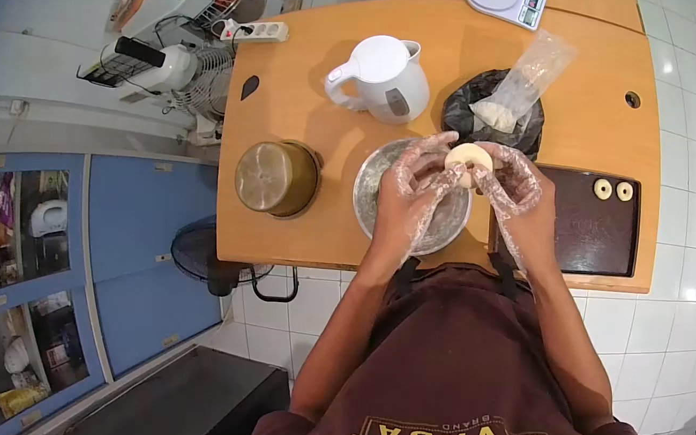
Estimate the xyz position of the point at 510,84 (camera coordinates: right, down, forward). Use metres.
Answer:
(0.295, -0.271, 0.545)

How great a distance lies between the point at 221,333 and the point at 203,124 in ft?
3.672

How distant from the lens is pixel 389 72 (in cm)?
53.7

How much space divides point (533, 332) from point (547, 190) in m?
0.199

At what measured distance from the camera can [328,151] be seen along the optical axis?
81.0cm

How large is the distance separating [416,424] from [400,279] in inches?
13.46

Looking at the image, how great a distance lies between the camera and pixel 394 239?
0.335 metres

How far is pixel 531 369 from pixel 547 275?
0.390ft

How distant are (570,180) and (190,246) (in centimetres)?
143.0

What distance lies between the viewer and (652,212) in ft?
1.764

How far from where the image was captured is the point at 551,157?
625 mm

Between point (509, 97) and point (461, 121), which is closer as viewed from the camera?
point (509, 97)

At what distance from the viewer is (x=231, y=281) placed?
1.394 m

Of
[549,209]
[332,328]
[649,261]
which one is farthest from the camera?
[649,261]

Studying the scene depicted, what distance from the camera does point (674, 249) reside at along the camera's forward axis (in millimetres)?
1020

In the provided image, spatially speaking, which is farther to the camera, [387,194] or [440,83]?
[440,83]

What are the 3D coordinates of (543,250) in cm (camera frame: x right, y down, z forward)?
(19.8, 2.9, 29.3)

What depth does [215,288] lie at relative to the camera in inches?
56.04

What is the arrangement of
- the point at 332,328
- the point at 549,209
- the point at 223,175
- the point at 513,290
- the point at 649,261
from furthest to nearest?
the point at 223,175, the point at 649,261, the point at 513,290, the point at 332,328, the point at 549,209

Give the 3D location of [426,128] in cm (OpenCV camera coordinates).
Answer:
(17.4, -21.2, 74.0)

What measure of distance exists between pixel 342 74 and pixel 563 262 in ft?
2.039

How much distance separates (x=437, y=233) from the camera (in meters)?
0.693
